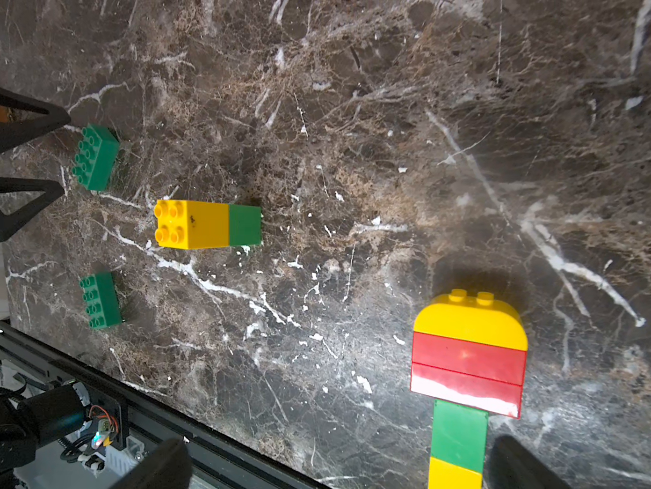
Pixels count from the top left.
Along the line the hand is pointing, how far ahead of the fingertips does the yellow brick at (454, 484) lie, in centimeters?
Roughly 6.3 centimeters

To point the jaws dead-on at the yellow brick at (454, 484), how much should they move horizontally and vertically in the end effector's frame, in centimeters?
7.3 centimeters right, then 11.4 centimeters down

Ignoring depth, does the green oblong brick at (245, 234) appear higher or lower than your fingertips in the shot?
Higher

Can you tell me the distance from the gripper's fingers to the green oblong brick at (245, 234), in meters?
Roughly 0.208 meters

